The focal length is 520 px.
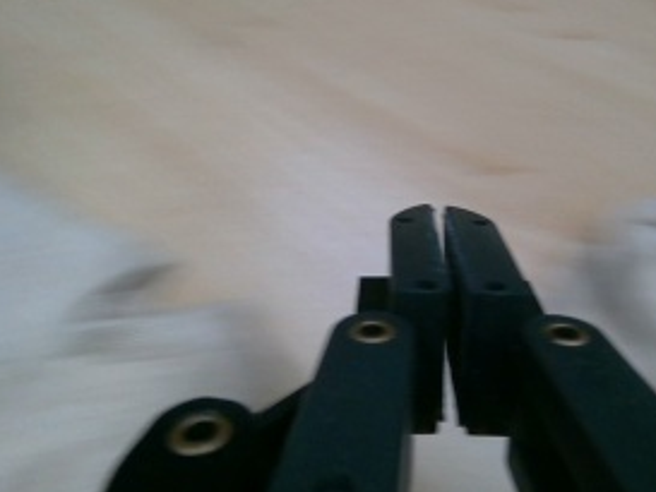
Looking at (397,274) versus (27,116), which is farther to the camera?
(27,116)

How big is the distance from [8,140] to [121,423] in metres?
0.121

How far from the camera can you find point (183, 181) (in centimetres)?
18.8

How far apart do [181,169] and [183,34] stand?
0.078m

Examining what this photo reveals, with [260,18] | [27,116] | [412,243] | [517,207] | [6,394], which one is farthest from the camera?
[260,18]

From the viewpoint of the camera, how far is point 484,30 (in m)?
0.234

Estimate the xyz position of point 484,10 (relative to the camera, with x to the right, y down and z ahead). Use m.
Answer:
(0.076, -0.114, 0.242)

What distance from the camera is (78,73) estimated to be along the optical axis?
220mm

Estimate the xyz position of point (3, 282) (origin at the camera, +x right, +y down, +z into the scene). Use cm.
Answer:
(-9.3, 1.0, 16.4)

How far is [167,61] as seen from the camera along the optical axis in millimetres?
223

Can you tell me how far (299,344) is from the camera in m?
0.153

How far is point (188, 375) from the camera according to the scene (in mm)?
145

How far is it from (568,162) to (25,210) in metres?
0.190

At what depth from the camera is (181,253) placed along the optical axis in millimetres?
171

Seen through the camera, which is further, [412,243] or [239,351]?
[239,351]

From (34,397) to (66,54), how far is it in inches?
5.85

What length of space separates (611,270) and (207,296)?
0.422 feet

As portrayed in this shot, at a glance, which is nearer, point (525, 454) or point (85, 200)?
point (525, 454)

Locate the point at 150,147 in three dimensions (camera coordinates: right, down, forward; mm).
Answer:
(-63, -36, 197)

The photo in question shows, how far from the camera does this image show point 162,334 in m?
0.152

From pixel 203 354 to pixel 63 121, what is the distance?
11.3 centimetres

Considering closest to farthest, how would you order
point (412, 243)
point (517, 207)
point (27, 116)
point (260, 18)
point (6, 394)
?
point (412, 243) < point (6, 394) < point (517, 207) < point (27, 116) < point (260, 18)

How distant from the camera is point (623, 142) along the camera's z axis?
19.3 cm
